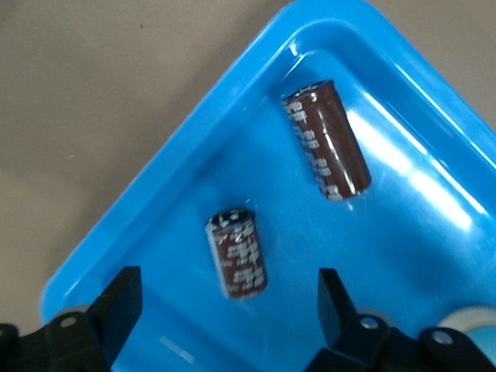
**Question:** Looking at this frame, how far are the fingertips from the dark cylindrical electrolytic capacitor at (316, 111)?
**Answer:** I estimate 9.6 cm.

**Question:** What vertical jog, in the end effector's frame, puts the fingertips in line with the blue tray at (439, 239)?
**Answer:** Looks like 0.5 cm up.

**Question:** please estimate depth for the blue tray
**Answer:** Around 22.3 cm.

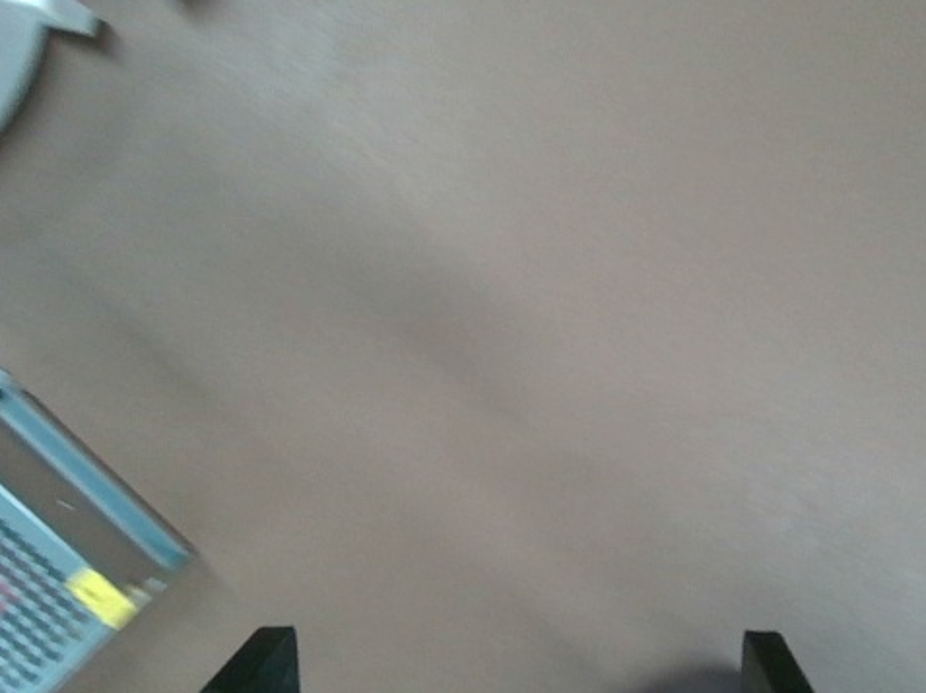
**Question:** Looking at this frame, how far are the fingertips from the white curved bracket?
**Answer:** I estimate 25.6 cm.

